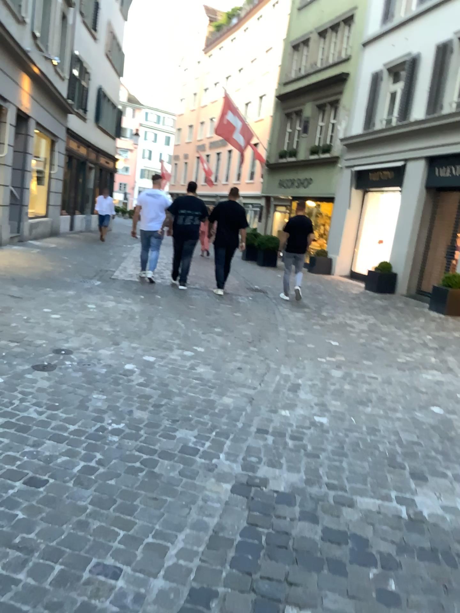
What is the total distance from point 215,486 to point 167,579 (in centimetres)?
68

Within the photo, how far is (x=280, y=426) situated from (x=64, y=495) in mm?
1515

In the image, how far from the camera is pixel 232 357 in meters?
4.79

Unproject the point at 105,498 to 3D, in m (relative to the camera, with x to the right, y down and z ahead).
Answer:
(-0.53, 0.85, 2.21)

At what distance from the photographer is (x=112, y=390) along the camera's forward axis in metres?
3.45

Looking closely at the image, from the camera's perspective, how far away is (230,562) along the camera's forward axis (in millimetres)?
1927

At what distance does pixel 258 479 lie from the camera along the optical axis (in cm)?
258

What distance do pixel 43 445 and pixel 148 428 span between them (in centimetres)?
62

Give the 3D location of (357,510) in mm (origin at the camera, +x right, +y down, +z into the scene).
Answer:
(593, 976, 2385)

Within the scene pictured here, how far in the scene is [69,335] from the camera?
458 cm

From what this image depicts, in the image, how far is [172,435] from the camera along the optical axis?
2.93 meters

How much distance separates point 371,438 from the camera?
3258mm

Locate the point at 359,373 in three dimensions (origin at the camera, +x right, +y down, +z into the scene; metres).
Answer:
(1.20, 0.68, 4.73)

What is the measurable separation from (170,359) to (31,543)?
2569mm

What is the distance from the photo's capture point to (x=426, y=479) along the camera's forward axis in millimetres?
2773

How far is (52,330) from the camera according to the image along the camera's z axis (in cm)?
464

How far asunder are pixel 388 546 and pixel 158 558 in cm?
95

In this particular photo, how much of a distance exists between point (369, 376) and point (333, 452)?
184 cm
